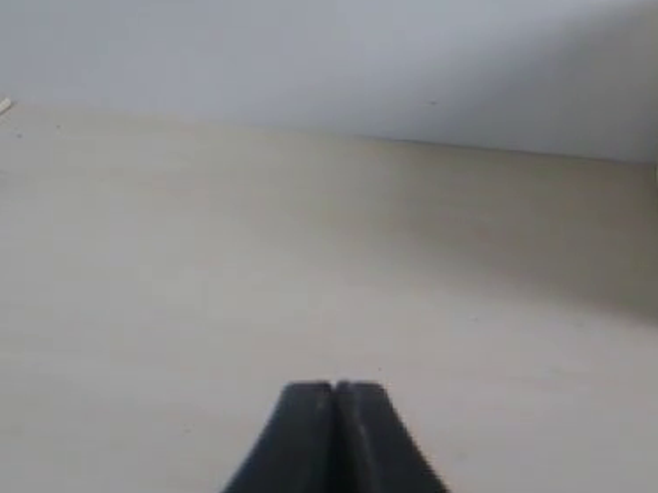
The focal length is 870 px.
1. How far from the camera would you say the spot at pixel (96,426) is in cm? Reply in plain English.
It's roughly 39.6 cm from the lens.
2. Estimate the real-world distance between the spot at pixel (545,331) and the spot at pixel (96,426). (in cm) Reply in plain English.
I get 23.6 cm.
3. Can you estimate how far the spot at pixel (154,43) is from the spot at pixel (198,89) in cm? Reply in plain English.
Looks like 4.8 cm.
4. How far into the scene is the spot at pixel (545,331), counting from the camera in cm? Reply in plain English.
47.2 cm, roughly.
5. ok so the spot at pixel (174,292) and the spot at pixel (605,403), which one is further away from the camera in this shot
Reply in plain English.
The spot at pixel (174,292) is farther.
